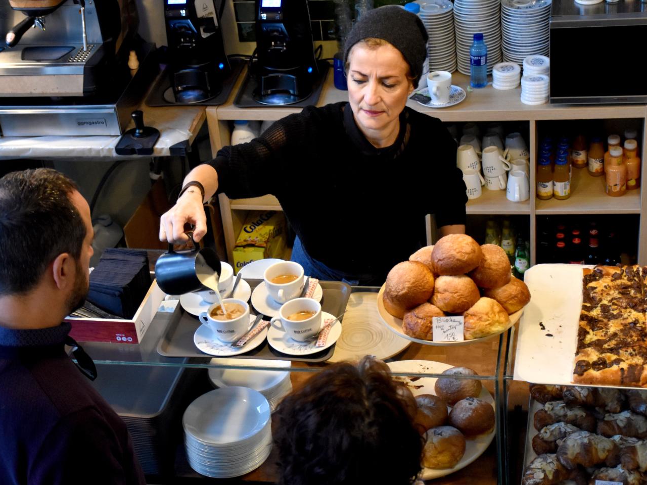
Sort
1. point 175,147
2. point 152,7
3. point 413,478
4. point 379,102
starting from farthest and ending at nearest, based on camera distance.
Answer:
1. point 152,7
2. point 175,147
3. point 379,102
4. point 413,478

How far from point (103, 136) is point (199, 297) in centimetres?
170

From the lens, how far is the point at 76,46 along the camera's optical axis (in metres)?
3.53

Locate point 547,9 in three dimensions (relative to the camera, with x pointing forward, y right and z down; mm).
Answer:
(3417, 931, -969)

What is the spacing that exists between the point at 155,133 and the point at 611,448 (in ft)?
7.43

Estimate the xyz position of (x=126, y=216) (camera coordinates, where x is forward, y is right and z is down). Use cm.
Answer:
(452, -109, -14)

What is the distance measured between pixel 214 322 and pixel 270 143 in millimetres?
653

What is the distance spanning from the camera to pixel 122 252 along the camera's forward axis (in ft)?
6.91

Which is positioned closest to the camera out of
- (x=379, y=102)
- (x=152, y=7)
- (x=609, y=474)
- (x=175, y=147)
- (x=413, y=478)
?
(x=413, y=478)

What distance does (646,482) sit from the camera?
5.75 feet

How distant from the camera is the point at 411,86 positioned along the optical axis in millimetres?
2249

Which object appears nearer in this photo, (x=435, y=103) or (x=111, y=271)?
(x=111, y=271)

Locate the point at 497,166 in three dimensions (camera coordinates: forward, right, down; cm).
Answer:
(361, 76, -33)

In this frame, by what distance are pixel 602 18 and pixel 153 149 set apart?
1826mm

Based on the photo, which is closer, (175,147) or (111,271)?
(111,271)

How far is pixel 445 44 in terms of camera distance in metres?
3.60

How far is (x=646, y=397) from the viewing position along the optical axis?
190 centimetres

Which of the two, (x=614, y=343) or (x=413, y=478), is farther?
(x=614, y=343)

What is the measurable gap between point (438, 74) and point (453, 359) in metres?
1.91

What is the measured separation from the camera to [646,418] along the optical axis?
1.86m

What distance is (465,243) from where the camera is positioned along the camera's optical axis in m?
1.79

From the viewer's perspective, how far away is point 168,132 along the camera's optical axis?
3409 millimetres

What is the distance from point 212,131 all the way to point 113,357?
1881 millimetres
